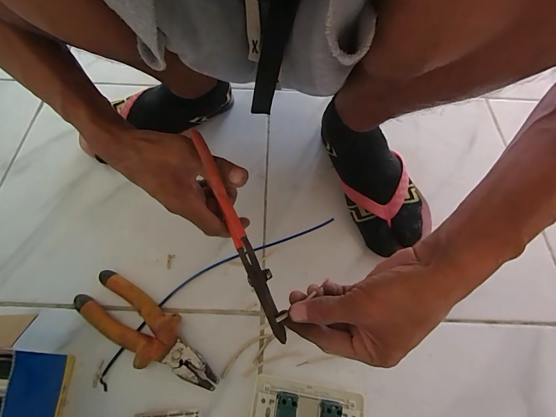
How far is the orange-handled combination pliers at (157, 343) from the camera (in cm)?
34.5
